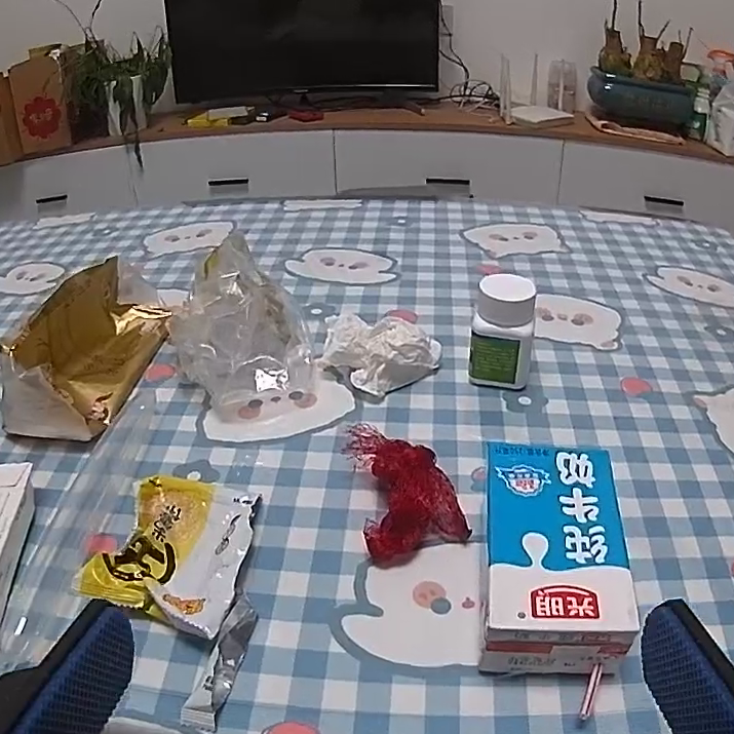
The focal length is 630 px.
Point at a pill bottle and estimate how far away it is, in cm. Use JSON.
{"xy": [506, 300], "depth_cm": 38.4}
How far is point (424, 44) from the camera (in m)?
1.41
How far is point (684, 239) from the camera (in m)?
0.64
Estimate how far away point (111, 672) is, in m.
0.10
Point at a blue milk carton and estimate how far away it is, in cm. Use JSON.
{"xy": [563, 610], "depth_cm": 24.6}
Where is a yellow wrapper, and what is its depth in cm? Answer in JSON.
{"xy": [72, 364], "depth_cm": 41.7}
